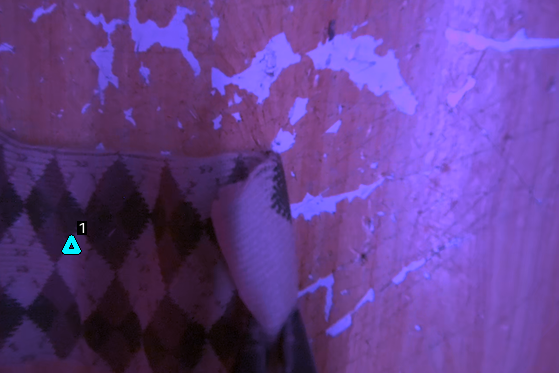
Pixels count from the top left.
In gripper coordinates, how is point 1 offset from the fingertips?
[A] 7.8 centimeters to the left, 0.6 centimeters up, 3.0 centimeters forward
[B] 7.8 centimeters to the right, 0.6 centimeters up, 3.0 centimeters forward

[A]

